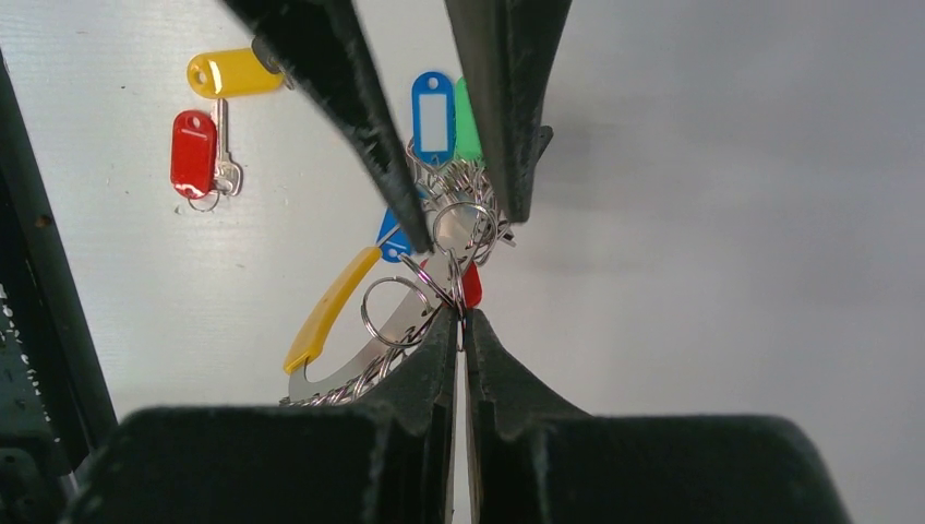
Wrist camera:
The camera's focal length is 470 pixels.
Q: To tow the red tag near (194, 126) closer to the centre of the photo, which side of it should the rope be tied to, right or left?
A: Right.
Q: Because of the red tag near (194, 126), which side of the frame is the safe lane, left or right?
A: Right.
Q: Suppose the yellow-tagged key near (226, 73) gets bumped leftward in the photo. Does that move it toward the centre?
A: No.
